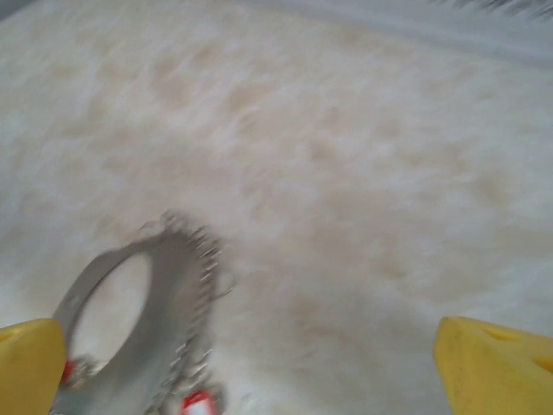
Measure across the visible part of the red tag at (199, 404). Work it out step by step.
Real size ≈ 2.2 cm
Edges: (182, 404), (214, 404)
Size in pixels = 214 − 182 = 32 px
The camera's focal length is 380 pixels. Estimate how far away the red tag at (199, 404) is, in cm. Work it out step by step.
Depth = focal length × real size ÷ size in pixels = 380 × 2.2 ÷ 32 = 26.1 cm
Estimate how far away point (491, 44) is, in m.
0.481
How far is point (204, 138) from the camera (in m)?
0.418
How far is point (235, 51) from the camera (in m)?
0.518
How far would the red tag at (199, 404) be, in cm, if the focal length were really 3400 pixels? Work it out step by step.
Depth = focal length × real size ÷ size in pixels = 3400 × 2.2 ÷ 32 = 233.8 cm
